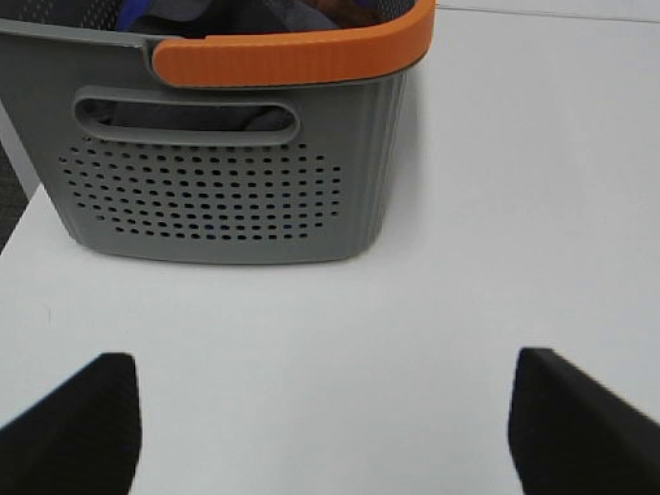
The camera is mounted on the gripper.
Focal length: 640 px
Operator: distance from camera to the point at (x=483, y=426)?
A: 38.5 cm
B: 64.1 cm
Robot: A
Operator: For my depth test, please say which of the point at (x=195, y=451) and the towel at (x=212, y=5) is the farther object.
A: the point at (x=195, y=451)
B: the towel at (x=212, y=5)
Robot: B
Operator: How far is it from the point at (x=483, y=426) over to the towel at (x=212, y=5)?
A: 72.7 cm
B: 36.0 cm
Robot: B
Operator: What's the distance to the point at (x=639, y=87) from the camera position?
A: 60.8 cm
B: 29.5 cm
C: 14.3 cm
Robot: A
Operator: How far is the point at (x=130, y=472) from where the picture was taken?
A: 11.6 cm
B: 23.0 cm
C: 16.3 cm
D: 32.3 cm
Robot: A
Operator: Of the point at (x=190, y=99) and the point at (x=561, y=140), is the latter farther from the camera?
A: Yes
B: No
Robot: A
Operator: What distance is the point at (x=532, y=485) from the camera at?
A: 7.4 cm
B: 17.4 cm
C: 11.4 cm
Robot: C
